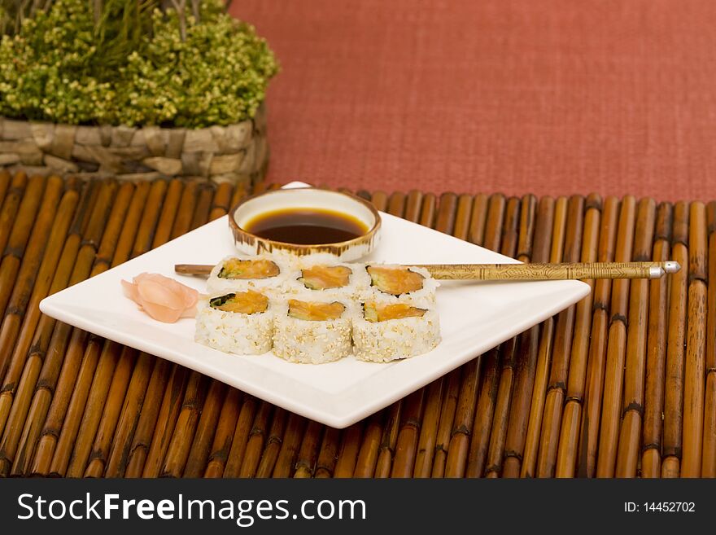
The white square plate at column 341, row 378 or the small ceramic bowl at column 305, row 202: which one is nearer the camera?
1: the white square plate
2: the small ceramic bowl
1: the white square plate
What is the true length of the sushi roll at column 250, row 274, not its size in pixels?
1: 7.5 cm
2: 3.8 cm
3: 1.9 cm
2: 3.8 cm
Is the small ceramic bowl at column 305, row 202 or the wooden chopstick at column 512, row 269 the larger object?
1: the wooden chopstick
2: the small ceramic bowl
1: the wooden chopstick
